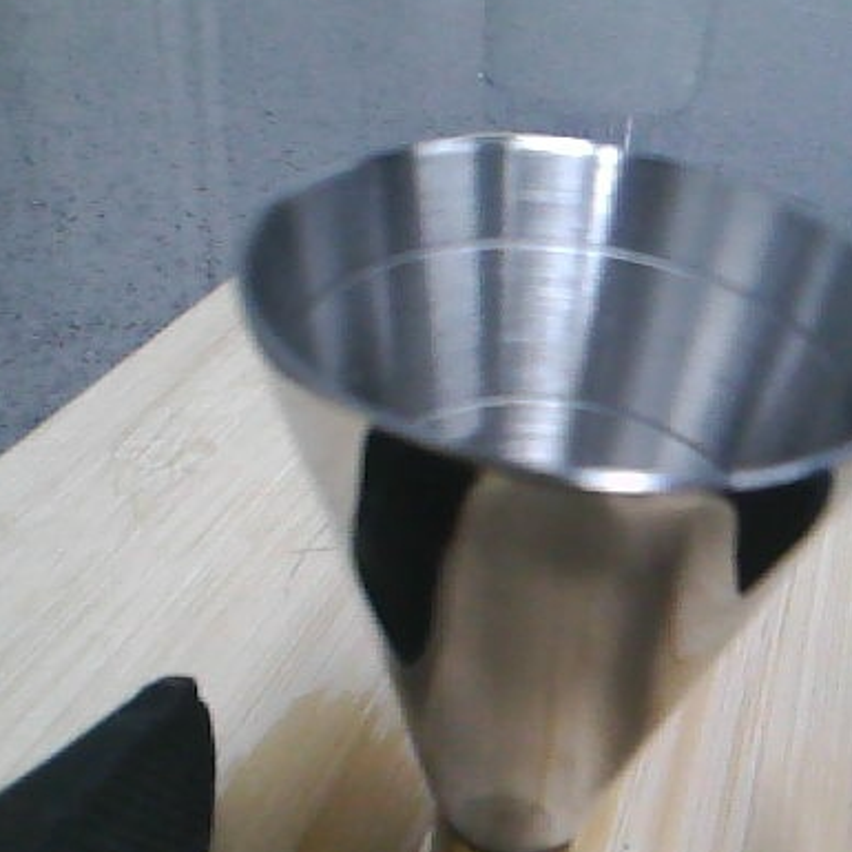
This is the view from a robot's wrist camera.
<question>What translation of the gripper, in its own frame, lands the fingertips on the steel cup @ (x=563, y=474)? In mm, please. No need to be exact. Spell it out.</question>
<answer>Left by one millimetre; up by fifty millimetres; back by forty-three millimetres.</answer>
